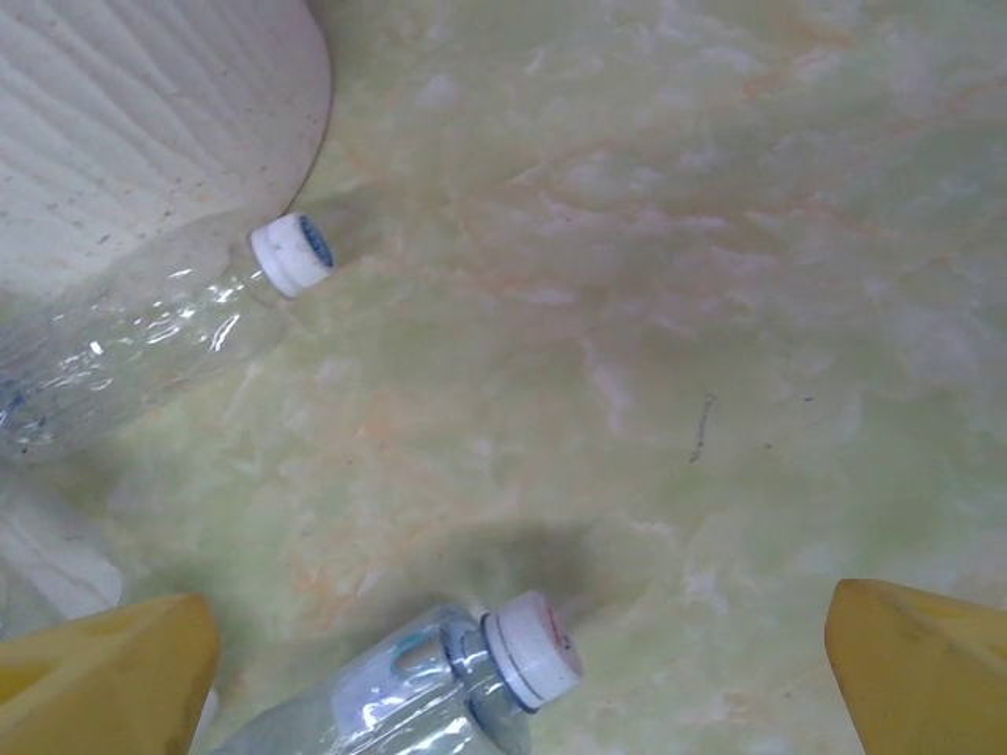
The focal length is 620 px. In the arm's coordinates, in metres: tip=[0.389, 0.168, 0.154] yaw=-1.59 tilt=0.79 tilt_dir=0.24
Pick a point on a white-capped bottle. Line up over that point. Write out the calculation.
White-capped bottle: at (417, 700)
Where the gripper would land: (620, 596)
Gap right in the image ~ -0.055 m
Gap up in the image ~ -0.027 m
Image right, in the arm's axes = (cos(yaw), sin(yaw)) = (cos(-1.59), sin(-1.59)) = (-0.019, -1.000)
Image up, in the arm's axes = (-sin(yaw), cos(yaw)) = (1.000, -0.019)
Move = gap right * image right + gap up * image up = -0.055 * (-0.019, -1.000) + (-0.027) * (1.000, -0.019) = (-0.026, 0.056) m
New position = tip + move = (0.389, 0.168) + (-0.026, 0.056) = (0.363, 0.224) m
Distance to move = sqrt((-0.026)**2 + 0.056**2) = 0.062 m
Lined up before the move (within 0.02 m)? 0.062 >= 0.02, so no
